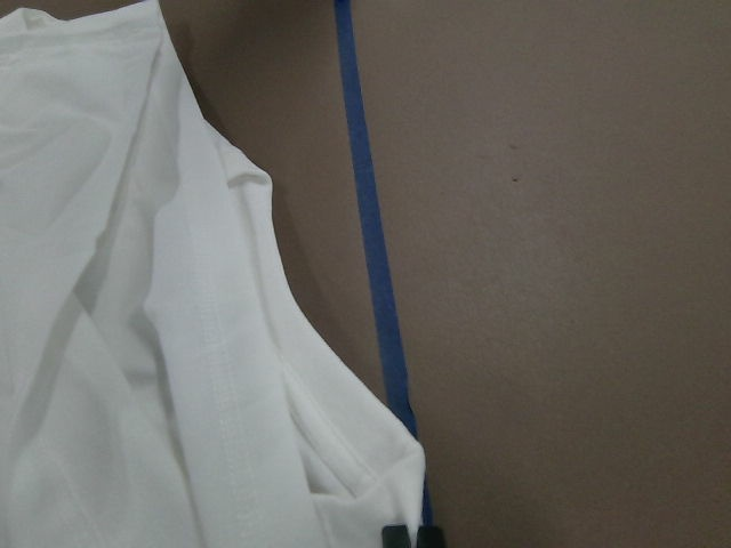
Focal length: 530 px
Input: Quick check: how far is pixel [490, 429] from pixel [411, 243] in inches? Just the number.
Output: 4
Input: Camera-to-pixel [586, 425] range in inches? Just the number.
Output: 8
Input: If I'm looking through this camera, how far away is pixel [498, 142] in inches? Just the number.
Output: 11
